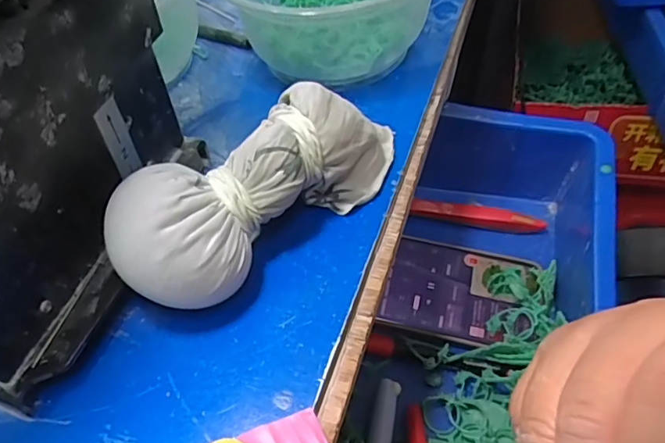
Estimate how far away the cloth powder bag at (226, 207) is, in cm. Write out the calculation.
Opposite edges: (120, 278), (389, 128)
Real size ≈ 13.8 cm
Apparent size = sqrt((389 - 120)^2 + (278 - 128)^2) = 308 px
Focal length ≈ 520 px
Depth = focal length * real size / apparent size = 520 * 13.8 / 308 = 23.3 cm
